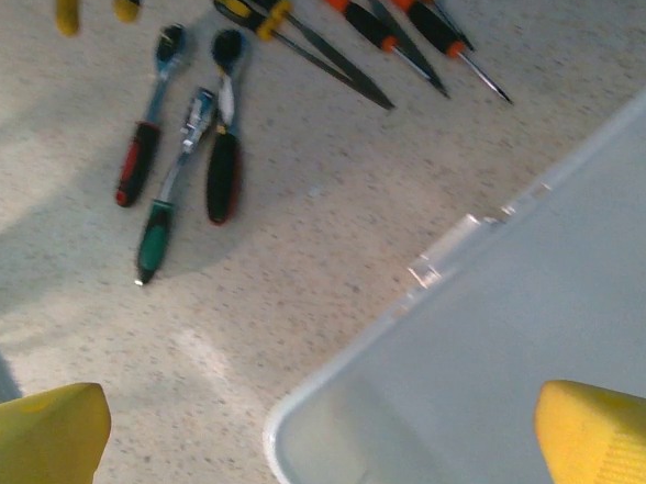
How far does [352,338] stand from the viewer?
27.0cm

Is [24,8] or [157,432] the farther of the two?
[24,8]

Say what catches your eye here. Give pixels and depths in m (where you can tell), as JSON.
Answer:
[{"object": "speckled desk", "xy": [290, 262], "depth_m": 0.290}, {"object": "clear plastic case", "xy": [477, 350]}]

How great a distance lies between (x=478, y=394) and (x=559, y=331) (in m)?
0.056

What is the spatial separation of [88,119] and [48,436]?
360mm

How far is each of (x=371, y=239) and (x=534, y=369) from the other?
11.8 cm

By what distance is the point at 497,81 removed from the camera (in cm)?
26.8

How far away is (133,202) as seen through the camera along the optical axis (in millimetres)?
332

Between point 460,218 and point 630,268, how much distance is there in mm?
91

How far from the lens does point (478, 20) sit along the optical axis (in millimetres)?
278

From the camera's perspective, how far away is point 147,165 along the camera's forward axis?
329 millimetres

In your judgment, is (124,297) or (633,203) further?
(124,297)

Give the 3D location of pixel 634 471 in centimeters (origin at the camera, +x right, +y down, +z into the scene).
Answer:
(4.8, 3.6, 6.7)

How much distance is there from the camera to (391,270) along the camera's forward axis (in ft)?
0.884

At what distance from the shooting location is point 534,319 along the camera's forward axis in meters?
0.239

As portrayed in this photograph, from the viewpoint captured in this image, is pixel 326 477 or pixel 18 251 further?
pixel 18 251

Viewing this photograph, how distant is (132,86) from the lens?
0.357 m

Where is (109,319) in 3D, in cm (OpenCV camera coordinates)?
(-16.5, 6.0, 32.6)
